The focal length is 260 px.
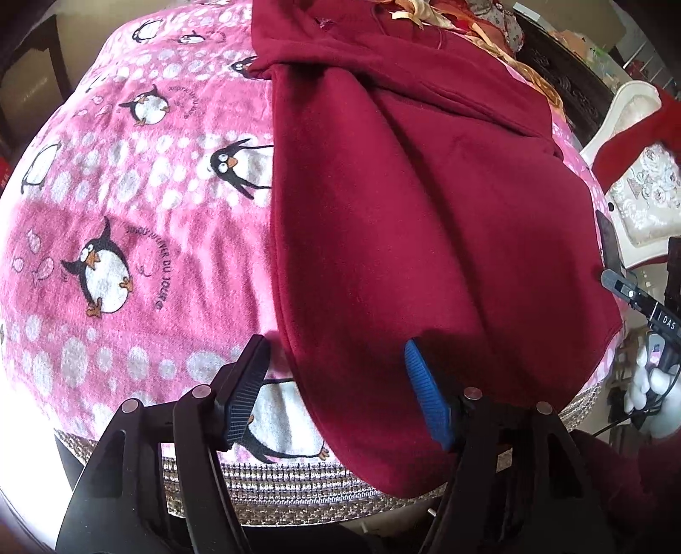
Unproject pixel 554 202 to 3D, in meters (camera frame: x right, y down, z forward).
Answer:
(0.210, -0.074, 0.181)

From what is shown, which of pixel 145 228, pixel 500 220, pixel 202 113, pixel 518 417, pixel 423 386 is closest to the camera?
pixel 518 417

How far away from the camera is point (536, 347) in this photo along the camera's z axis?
5.33 inches

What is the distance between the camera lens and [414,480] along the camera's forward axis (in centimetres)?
9.7

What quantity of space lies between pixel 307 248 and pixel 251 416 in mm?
83

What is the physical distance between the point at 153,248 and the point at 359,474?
0.155 meters

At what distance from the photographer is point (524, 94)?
227 millimetres

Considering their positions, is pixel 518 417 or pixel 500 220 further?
pixel 500 220

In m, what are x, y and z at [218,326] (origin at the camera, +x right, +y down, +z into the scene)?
(-0.055, 0.022, 0.112)

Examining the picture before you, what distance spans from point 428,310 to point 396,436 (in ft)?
0.208

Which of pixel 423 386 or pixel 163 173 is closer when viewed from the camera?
pixel 423 386

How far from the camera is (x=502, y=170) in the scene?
185 millimetres

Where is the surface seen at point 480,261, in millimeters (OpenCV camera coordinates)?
(94, -12, 153)

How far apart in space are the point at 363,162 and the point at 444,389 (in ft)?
0.423

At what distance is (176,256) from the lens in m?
0.116

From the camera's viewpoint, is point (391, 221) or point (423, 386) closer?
point (423, 386)

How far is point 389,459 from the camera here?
100 mm

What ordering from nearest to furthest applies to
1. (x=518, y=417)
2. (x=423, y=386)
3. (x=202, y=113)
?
(x=518, y=417)
(x=423, y=386)
(x=202, y=113)

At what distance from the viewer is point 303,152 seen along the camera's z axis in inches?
5.72

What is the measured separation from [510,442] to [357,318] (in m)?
0.085

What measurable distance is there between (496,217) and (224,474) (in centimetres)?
23.5

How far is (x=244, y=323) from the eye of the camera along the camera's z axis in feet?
0.379

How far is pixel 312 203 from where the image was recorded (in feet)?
0.445
